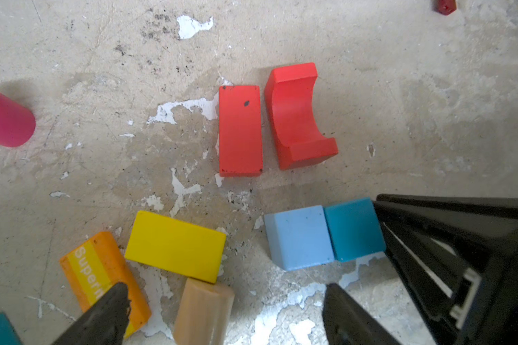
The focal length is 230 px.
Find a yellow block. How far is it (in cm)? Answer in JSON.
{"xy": [171, 244], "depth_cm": 14.3}
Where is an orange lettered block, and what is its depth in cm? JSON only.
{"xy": [96, 267], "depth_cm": 13.8}
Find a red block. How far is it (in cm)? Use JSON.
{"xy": [240, 120], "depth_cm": 16.0}
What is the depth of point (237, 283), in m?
0.15
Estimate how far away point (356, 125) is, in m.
0.18
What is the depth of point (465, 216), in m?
0.11
